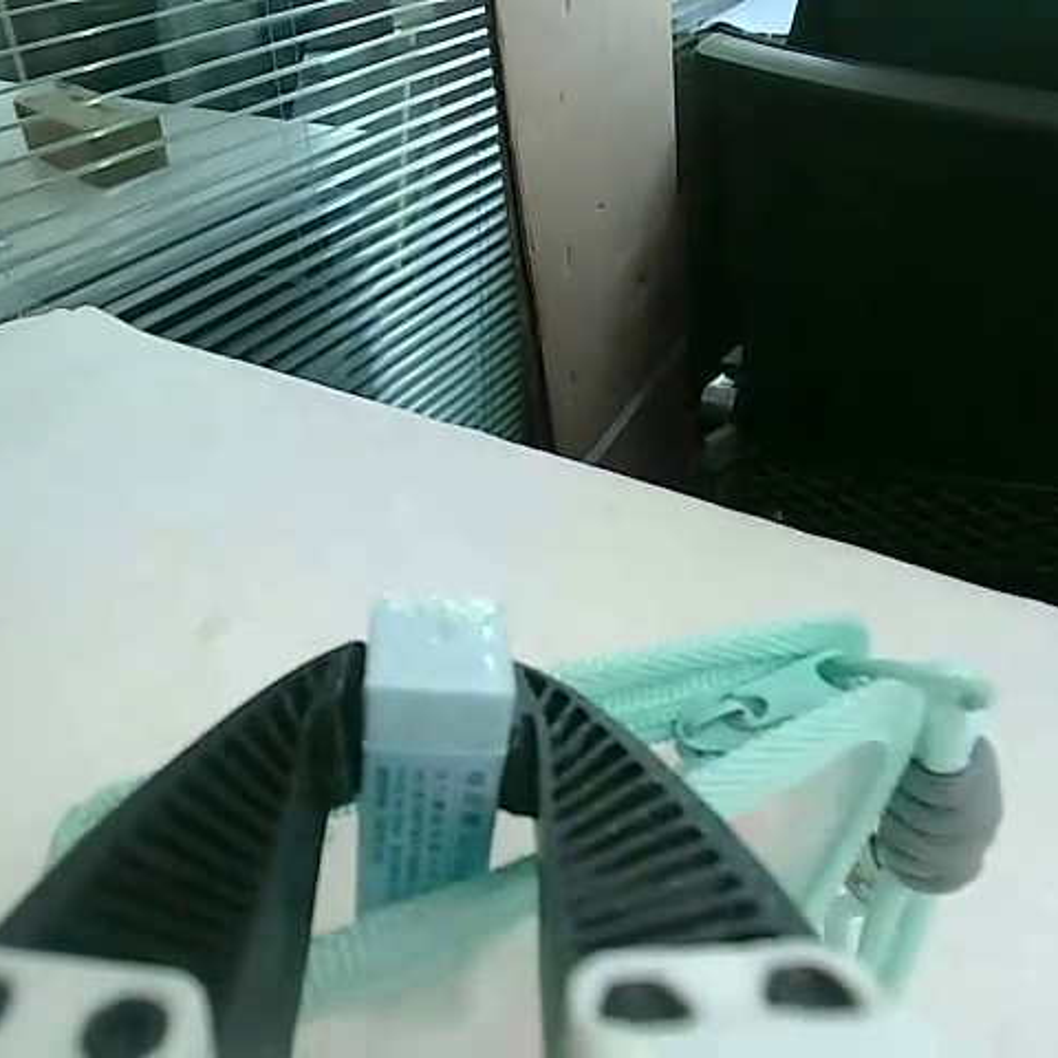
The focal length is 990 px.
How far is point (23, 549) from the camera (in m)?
0.508
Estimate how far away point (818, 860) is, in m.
0.183
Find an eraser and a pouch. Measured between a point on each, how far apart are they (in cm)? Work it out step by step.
Eraser: at (439, 772), depth: about 12.4 cm
Pouch: at (721, 675), depth: about 18.3 cm
Difference in the image plane: about 5.1 cm
Depth difference = 18.3 - 12.4 = 5.9 cm
Straight-line distance = sqrt(difference in the image plane^2 + depth difference^2) = sqrt(5.1^2 + 5.9^2) = 7.8 cm
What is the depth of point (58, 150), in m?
0.743
